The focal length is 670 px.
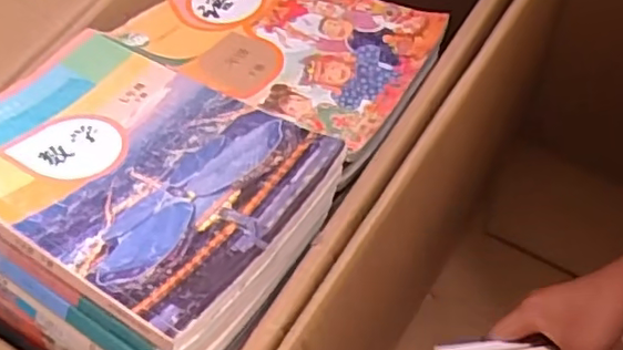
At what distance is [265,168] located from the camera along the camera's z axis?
471 millimetres

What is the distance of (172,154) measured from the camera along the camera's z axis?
0.486 m

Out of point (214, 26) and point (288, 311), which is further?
point (214, 26)

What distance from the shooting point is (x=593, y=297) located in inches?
18.43

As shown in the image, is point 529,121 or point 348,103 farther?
point 529,121

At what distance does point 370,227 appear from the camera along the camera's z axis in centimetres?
44.6

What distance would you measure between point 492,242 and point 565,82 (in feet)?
0.651

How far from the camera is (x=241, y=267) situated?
1.358 ft

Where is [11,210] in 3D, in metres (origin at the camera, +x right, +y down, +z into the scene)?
(-0.190, 0.023, 0.433)

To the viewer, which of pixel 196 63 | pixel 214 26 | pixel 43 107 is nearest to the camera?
pixel 43 107

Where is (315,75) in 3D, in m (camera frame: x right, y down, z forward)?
(0.003, -0.085, 0.576)

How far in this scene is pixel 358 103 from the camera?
553 mm

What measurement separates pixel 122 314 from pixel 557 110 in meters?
0.519

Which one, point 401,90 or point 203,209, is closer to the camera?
point 203,209

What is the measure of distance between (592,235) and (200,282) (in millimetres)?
518

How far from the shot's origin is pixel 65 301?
40.7 cm

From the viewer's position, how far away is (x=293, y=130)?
489 millimetres

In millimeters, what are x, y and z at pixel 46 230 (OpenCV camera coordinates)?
(-165, 35, 423)

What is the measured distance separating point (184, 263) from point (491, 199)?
0.447 metres

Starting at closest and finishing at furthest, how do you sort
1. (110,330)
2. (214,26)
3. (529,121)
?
(110,330), (214,26), (529,121)

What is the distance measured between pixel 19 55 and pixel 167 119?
169 mm

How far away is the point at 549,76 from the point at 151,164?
42.8 centimetres

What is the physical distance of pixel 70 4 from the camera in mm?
609
